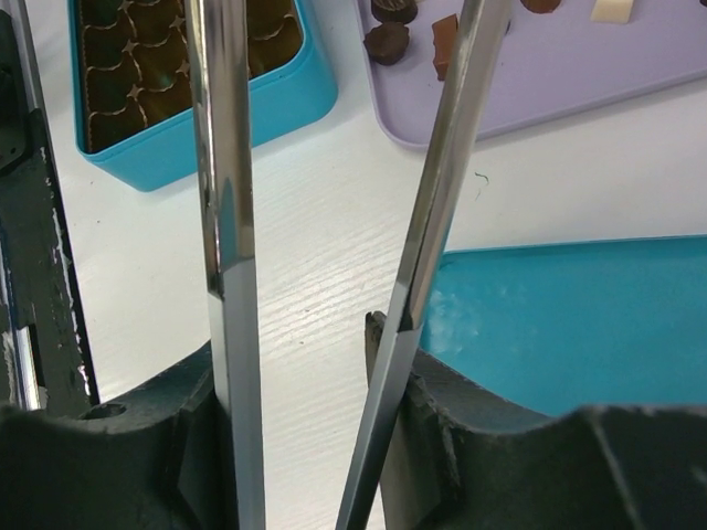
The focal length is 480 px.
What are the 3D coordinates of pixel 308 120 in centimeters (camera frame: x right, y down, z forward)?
(-3.2, -10.2, 33.7)

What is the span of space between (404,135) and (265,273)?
0.130 meters

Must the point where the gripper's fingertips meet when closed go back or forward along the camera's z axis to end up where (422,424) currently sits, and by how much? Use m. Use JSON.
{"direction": "back", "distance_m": 0.077}

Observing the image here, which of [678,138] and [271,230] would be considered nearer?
[678,138]

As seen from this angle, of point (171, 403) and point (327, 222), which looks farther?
point (327, 222)

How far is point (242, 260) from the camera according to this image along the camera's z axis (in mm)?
75

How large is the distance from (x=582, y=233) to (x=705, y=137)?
81 mm

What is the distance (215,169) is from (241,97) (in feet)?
0.036

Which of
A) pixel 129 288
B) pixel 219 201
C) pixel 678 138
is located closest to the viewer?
pixel 219 201

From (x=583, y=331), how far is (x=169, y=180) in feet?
0.976

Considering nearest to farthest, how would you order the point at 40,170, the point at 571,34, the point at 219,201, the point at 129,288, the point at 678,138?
1. the point at 219,201
2. the point at 678,138
3. the point at 571,34
4. the point at 129,288
5. the point at 40,170

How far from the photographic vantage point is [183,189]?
35.9 cm

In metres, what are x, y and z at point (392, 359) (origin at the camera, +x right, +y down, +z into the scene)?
(0.007, 0.017, 0.086)

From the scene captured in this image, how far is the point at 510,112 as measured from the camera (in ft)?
0.992

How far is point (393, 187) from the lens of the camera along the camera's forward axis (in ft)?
1.028

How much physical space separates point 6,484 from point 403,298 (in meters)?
0.061

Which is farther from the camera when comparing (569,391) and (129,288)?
(129,288)

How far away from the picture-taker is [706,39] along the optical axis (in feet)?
0.926

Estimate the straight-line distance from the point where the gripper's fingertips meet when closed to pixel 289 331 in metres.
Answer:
0.163

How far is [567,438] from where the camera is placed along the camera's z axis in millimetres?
37

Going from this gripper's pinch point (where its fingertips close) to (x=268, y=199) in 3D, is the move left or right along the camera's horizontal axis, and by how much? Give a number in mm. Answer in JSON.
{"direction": "left", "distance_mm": 47}

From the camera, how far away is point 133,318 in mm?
343

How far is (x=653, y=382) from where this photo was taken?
9.77 inches

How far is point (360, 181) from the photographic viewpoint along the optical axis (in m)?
0.320

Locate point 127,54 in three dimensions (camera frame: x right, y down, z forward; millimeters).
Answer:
(-172, -161, 350)

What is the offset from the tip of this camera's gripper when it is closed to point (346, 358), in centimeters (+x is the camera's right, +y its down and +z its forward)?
(0.9, 4.0, 14.5)

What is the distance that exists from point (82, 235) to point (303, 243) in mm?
198
